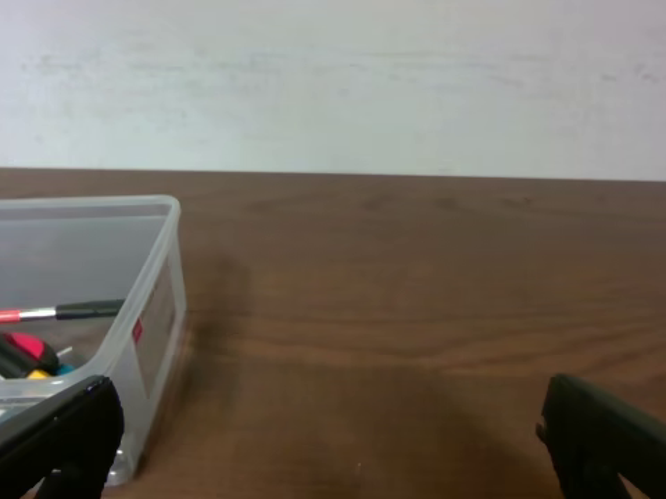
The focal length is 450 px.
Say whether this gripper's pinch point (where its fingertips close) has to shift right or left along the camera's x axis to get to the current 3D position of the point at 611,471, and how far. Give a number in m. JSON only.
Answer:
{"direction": "right", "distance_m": 0.051}

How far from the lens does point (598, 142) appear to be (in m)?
0.565

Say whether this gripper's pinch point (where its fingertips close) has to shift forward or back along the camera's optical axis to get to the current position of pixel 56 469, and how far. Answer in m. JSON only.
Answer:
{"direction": "back", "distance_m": 0.018}

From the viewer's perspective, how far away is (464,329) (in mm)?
357

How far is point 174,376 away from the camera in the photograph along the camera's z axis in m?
0.317

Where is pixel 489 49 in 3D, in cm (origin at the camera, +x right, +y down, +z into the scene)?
(18.0, -23.2, 52.0)

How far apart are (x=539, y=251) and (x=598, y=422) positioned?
0.405 meters

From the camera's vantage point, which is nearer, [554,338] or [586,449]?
[586,449]

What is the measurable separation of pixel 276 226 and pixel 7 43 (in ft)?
1.393

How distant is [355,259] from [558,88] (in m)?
0.333

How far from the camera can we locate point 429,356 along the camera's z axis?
0.332 meters

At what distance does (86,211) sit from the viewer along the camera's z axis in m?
0.321

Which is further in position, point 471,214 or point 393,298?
point 471,214

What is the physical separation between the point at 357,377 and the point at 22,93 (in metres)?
0.590

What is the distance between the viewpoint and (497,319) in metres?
0.367

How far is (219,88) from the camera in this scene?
56.5 centimetres

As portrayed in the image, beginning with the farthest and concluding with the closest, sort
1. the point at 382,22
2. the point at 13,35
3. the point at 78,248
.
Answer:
the point at 13,35, the point at 382,22, the point at 78,248

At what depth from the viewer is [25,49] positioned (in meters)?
0.555

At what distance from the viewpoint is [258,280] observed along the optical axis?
0.412 m

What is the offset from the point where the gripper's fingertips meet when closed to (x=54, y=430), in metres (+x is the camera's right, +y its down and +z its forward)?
(-0.044, -0.004, -0.022)

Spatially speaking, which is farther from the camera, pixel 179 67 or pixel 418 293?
pixel 179 67

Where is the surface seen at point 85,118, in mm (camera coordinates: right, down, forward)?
(-335, -178, 599)

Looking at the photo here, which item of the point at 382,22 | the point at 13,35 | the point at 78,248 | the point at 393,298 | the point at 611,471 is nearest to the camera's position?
the point at 611,471

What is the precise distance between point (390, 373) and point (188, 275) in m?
0.212

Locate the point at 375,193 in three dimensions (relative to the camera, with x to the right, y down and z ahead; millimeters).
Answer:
(53, -70, 562)

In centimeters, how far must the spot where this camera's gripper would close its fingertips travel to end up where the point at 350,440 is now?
19.7

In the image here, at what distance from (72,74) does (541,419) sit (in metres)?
0.640
